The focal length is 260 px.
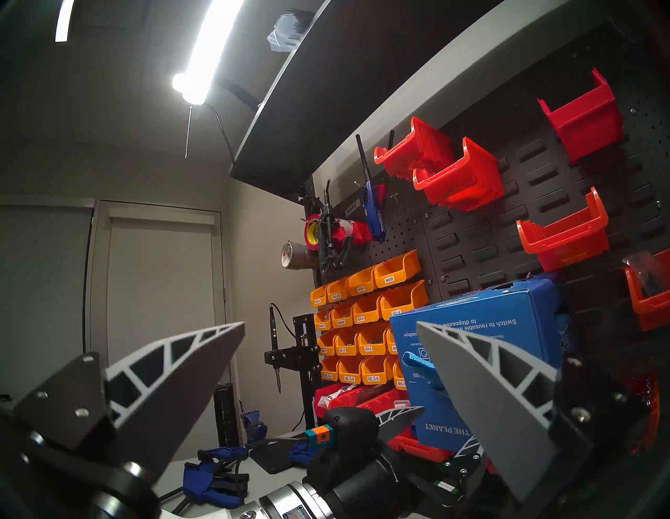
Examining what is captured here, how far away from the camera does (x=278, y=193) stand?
3.242 feet

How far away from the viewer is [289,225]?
1434 millimetres

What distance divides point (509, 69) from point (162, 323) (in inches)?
97.03

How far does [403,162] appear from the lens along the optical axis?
1.571 ft

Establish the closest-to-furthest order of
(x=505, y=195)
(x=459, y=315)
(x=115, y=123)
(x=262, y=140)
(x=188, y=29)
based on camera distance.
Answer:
(x=459, y=315) → (x=505, y=195) → (x=262, y=140) → (x=188, y=29) → (x=115, y=123)

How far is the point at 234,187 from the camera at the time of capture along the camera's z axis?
2.367 metres

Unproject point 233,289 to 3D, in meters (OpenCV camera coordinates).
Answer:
(-0.866, 0.288, 2.249)

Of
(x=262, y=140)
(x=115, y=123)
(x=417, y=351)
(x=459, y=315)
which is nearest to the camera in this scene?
(x=459, y=315)

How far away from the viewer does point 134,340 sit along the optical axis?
174.1 cm

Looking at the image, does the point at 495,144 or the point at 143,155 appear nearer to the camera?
the point at 495,144

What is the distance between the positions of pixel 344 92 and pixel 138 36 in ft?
5.267

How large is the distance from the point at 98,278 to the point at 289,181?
1833 millimetres

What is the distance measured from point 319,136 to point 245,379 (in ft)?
6.349

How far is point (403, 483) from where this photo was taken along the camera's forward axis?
166 mm

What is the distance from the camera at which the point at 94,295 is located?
1.666m

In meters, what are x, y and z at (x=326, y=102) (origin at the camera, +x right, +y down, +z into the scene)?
(-0.011, -0.424, 0.669)

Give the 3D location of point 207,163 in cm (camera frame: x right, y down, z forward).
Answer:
(-126.4, -96.0, 250.7)

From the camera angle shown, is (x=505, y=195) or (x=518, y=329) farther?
(x=505, y=195)

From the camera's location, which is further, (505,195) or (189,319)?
(189,319)

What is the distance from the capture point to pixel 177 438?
0.215 feet

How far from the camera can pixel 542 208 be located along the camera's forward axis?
1.286 ft

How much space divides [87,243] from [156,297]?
717mm

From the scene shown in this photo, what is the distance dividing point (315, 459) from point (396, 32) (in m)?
0.737
